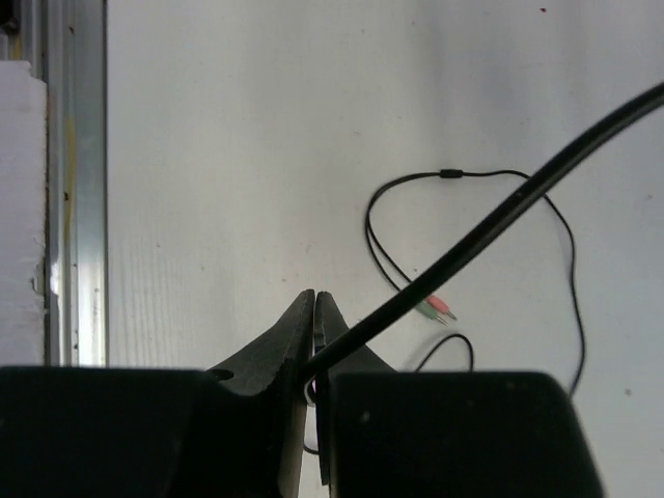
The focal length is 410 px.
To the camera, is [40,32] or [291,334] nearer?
[291,334]

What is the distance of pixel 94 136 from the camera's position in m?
0.318

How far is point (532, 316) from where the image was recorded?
0.389 m

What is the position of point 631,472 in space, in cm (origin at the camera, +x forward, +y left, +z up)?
(40.1, -29.8, -21.7)

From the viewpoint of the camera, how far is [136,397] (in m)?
0.033

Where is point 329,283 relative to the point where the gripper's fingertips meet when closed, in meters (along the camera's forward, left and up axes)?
(0.198, -0.004, -0.008)

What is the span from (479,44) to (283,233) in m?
0.271

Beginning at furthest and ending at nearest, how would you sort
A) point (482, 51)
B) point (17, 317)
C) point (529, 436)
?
1. point (482, 51)
2. point (17, 317)
3. point (529, 436)

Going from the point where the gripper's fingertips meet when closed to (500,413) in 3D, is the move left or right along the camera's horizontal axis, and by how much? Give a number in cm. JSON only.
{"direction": "right", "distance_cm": 2.0}

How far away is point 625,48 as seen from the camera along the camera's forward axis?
43.6 centimetres

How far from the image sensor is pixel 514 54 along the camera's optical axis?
40.4 cm

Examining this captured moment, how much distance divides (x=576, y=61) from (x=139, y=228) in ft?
1.500

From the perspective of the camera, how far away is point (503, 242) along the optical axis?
0.387 metres

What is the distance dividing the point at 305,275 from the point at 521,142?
0.251m

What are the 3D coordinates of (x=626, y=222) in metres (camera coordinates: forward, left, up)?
(0.420, -0.307, 0.034)

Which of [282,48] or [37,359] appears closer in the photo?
[37,359]

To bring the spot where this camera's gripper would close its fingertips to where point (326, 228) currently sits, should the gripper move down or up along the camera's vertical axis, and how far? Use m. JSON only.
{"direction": "up", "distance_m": 0.039}

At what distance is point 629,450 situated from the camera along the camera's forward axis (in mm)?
403

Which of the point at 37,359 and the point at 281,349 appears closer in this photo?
the point at 281,349

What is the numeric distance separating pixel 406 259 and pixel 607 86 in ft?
0.980

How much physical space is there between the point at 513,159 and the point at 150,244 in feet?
1.114

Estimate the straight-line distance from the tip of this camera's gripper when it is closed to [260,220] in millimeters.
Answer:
201

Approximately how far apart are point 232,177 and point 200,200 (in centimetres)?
3.2

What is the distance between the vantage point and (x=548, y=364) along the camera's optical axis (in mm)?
389

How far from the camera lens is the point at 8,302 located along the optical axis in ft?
0.964

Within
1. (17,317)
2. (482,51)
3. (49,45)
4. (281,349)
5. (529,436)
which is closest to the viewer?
(529,436)

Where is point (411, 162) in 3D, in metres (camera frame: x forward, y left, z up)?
(0.371, -0.072, 0.085)
